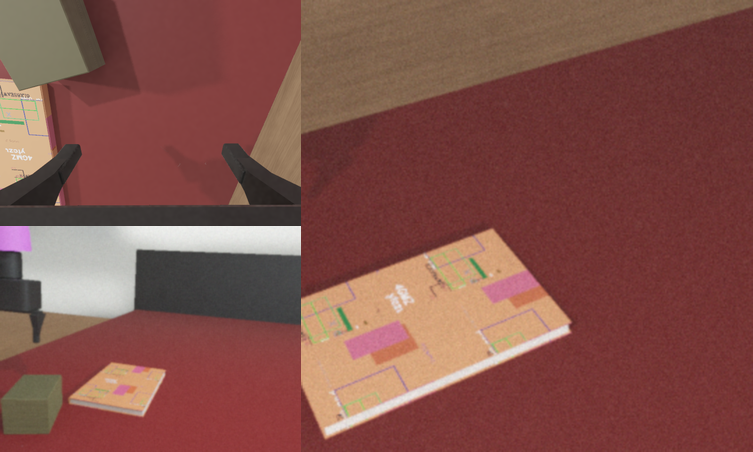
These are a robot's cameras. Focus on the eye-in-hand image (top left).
Depth of the book at (25,132) from the viewer, in cm? Don't use digits.

Twenty centimetres.

Depth estimate for the box at (46,40), please. (in cm) Don't use digits.

Twelve centimetres.

How far from the camera would you say the spot at (124,123) is, in cm? Don't use digits.

Twenty-one centimetres.

Say how much deeper the spot at (237,80) sits than the spot at (6,30). (in cm) Don't use digits.

Eight centimetres.

quick check: the spot at (203,155) or the spot at (182,201) closer to cam?

The spot at (203,155).

Tell me the distance between the box at (46,40) and the book at (25,132). (in cm) Don't use digits.

Fourteen centimetres.

Camera distance of the spot at (107,164), in cm? Don't use digits.

Twenty-four centimetres.

